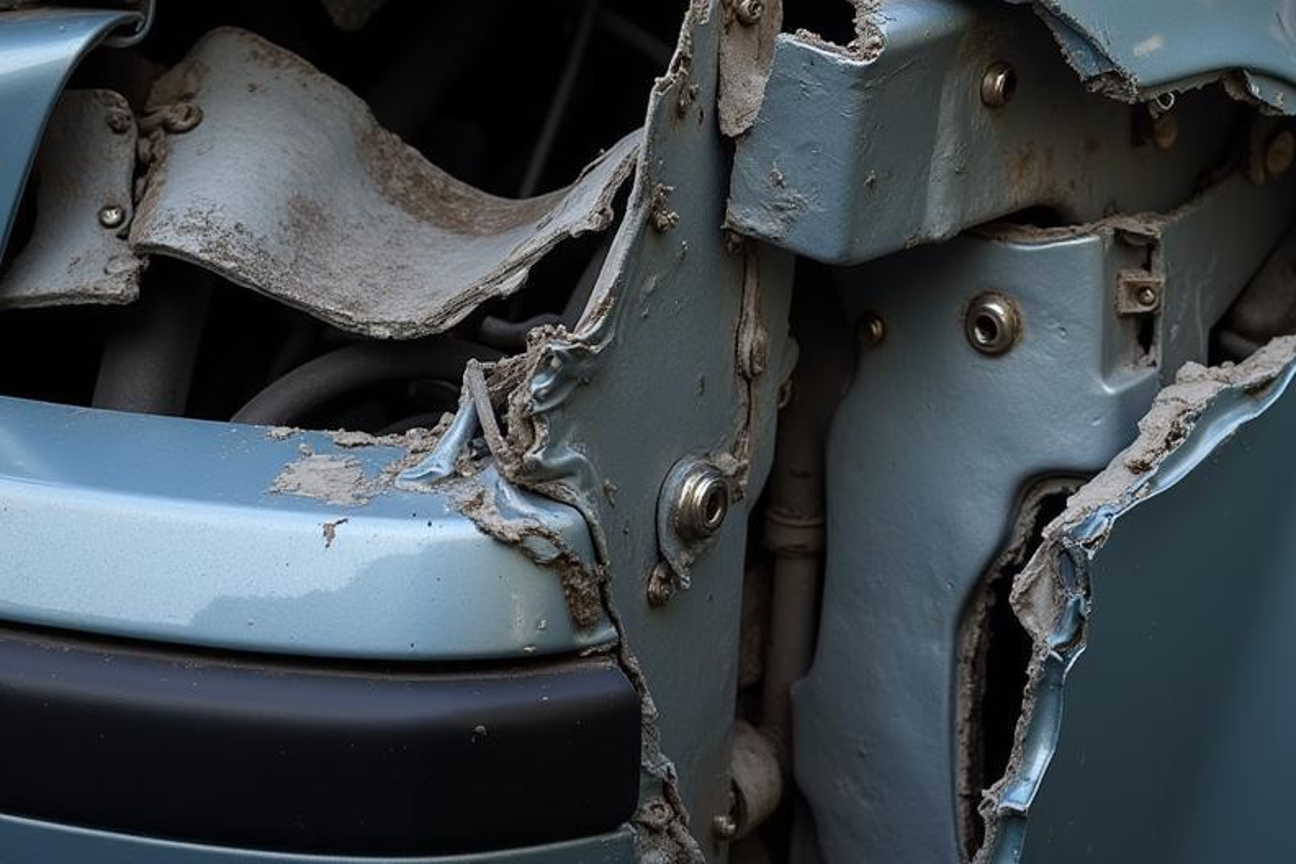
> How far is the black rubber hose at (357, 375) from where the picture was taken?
around 135.3 cm
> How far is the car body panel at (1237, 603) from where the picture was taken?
around 137.5 cm
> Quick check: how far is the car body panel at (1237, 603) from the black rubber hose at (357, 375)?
around 38.1 cm
